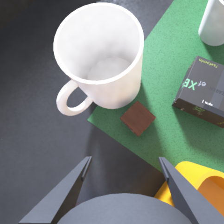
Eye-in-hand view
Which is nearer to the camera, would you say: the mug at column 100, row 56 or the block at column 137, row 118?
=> the block
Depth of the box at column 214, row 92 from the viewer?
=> about 7.6in
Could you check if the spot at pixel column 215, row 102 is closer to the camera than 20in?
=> yes
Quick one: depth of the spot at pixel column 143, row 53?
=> about 10.3in
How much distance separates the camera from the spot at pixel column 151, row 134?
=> about 9.2in
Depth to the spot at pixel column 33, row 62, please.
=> about 11.4in
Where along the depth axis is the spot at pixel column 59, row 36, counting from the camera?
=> about 6.6in
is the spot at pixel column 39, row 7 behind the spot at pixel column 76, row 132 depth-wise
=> yes
